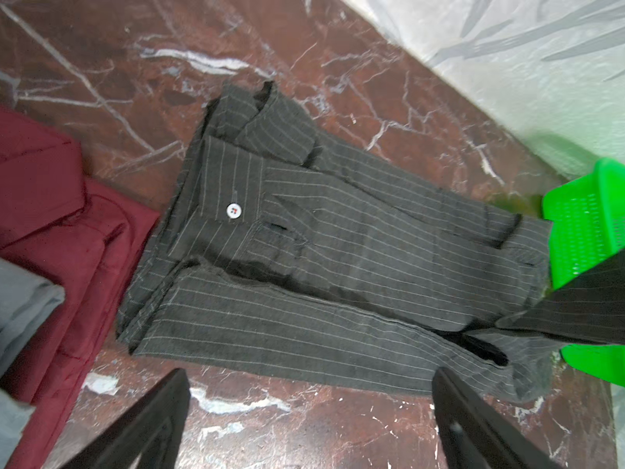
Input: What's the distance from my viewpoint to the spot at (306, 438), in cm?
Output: 25.4 centimeters.
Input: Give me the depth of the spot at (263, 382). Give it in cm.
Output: 24.4 centimeters.
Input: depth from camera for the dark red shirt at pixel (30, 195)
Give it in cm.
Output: 17.2 centimeters.
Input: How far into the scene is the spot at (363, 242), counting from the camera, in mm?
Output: 301 millimeters.
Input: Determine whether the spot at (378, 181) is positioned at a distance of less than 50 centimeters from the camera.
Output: Yes.
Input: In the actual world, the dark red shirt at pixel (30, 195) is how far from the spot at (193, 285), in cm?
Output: 11.7 centimeters.
